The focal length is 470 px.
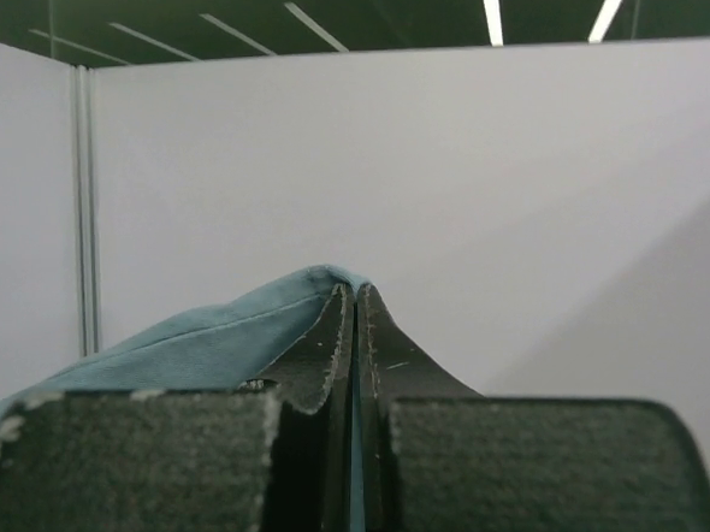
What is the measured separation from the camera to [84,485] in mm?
35

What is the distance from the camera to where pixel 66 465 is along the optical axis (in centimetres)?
3.5

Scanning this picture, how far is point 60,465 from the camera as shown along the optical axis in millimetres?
35

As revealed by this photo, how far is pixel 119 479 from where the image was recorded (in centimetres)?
3.5

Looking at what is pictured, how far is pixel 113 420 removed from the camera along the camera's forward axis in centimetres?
3.7

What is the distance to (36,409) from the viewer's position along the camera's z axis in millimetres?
37

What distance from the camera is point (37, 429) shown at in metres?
0.04
